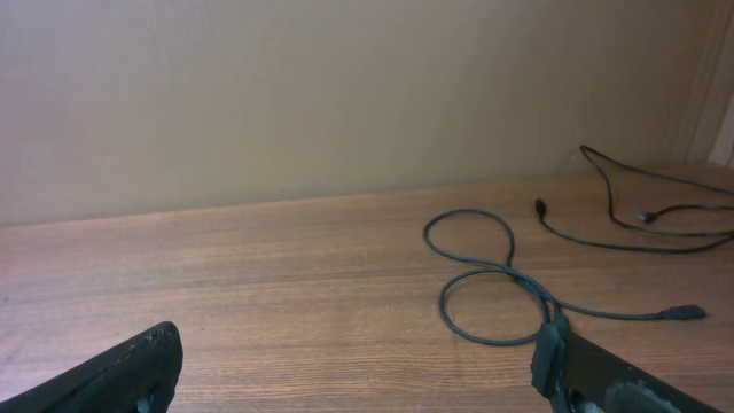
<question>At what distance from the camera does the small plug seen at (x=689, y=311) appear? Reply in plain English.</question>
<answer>About 13 inches.</answer>
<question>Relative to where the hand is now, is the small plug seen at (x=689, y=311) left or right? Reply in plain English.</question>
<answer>Right, no doubt.</answer>
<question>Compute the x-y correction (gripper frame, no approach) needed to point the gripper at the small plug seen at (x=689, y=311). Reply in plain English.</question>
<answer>You'd move 11 inches to the right and 6 inches down.</answer>
